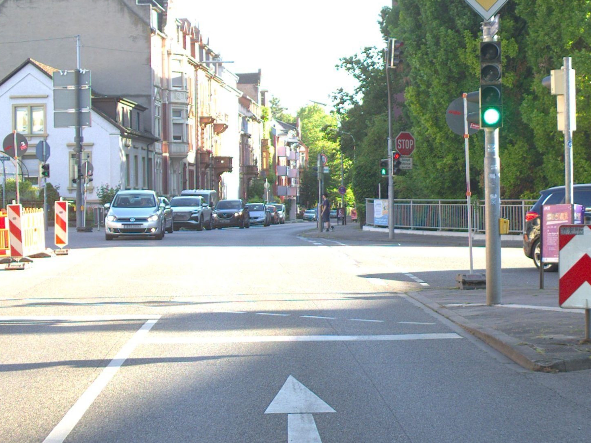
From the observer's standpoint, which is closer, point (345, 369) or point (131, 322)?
point (345, 369)

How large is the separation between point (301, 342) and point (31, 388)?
3856 millimetres

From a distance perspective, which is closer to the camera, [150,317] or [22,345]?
[22,345]

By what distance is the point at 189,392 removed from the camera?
36.1 feet

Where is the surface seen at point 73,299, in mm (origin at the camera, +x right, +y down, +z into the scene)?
(-3187, 1116, 20124)

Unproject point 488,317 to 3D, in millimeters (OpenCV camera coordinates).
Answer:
(2331, 1148, 16824)

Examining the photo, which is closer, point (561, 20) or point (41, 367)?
point (41, 367)

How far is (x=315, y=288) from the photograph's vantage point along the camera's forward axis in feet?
72.6

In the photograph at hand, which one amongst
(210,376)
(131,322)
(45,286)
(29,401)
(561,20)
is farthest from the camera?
(561,20)

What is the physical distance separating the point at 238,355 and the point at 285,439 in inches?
179

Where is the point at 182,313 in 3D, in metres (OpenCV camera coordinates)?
(-1.46, 1.18, 18.05)

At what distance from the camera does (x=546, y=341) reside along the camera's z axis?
1286 centimetres

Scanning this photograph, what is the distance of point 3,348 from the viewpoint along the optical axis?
14.3 m

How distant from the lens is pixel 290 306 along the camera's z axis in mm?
18742

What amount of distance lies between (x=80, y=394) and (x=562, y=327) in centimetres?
616

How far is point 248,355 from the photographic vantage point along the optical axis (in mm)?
13339

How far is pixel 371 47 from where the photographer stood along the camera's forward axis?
77906 millimetres

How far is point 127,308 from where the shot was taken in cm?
1876

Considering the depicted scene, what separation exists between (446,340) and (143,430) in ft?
19.2

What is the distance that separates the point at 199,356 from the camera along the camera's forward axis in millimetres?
13362

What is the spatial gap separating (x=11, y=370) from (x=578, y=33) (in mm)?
31991

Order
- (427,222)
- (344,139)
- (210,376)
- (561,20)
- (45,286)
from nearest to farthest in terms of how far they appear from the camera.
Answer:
(210,376)
(45,286)
(561,20)
(427,222)
(344,139)

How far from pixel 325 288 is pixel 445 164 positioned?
29234mm
